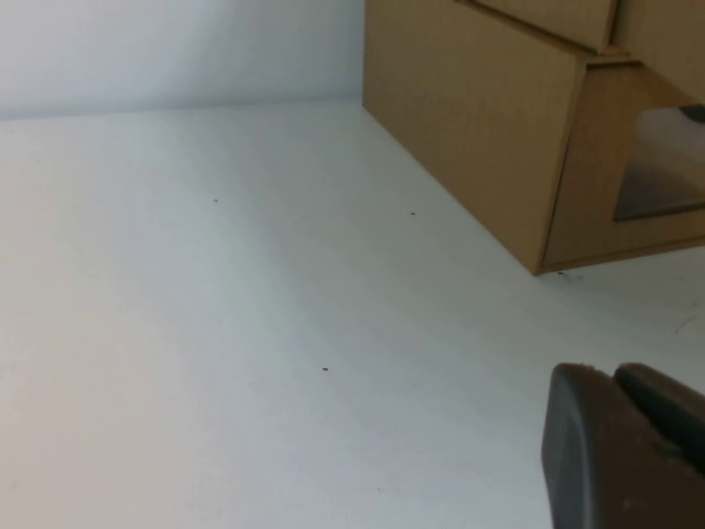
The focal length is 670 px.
Tell me the distance from the camera to pixel column 95, row 413. Measure in meters. Round it. Answer in JSON.
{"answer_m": 0.30}
What's the distance between pixel column 403, row 395 and pixel column 123, row 436? Measure in meters. Round it. Answer in JSON.
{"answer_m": 0.12}
How much is the distance from pixel column 95, row 413 to pixel column 595, row 104? Measure in meters. Round it. Answer in JSON.
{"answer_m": 0.28}
What's the depth to pixel column 595, row 104? Measure in meters. Round it. Answer in JSON.
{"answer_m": 0.34}
